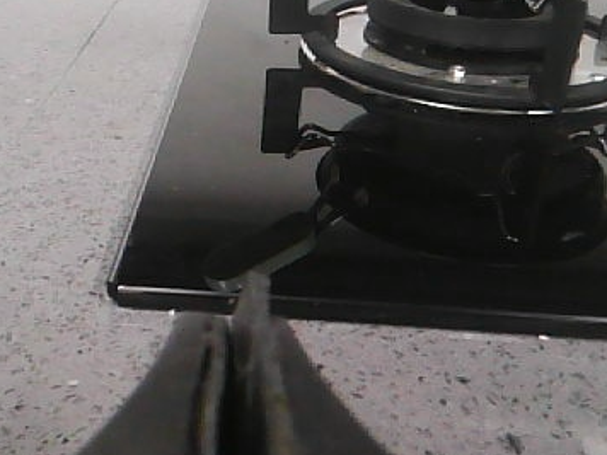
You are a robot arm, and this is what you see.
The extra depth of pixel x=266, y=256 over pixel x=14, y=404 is 2.5 inches.
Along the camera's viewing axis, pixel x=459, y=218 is 11.7 inches out.
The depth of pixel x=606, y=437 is 8.5 inches.
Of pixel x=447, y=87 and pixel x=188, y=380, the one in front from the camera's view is pixel x=188, y=380.
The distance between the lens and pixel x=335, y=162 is 13.1 inches.
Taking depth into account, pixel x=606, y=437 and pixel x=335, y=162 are 6.0 inches apart.
